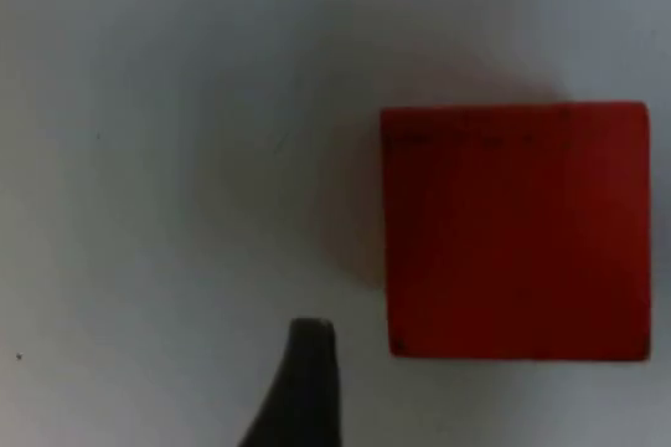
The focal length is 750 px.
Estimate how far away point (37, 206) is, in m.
0.212
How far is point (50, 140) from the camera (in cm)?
21.0
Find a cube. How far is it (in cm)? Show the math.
Pixel: (516, 231)
Edge pixels: (385, 231), (650, 231)
Apparent size = 650 - 385 = 265 px
Actual size ≈ 4.9 cm
Distance = focal length * actual size / apparent size = 750 * 4.9 / 265 = 13.9 cm
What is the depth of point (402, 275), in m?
0.150
